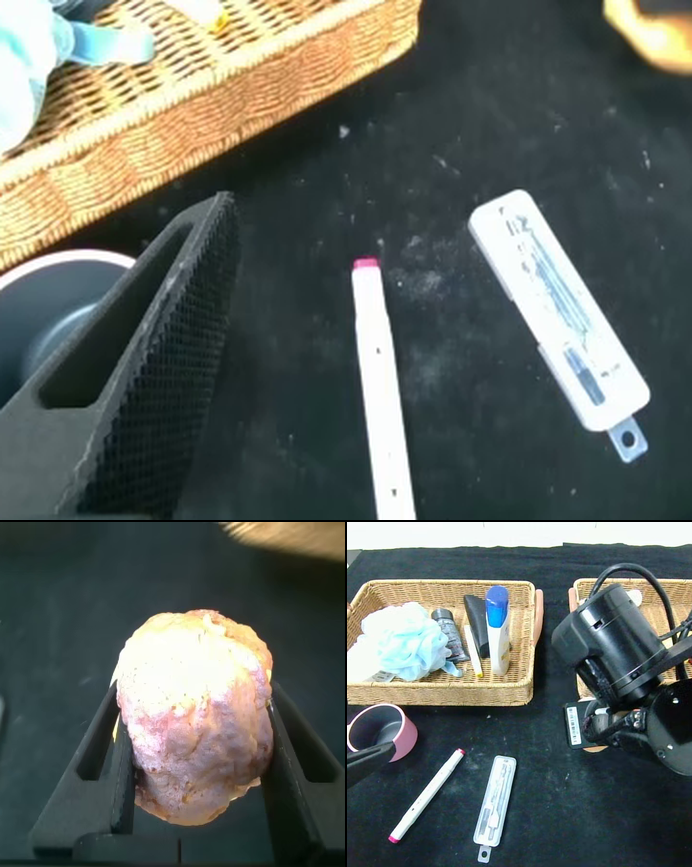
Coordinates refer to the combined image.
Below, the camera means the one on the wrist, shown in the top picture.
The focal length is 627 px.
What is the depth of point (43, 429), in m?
0.071
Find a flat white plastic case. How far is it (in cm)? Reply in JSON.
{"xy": [559, 325], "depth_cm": 31.1}
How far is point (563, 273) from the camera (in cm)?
32.2
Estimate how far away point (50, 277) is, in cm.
25.0
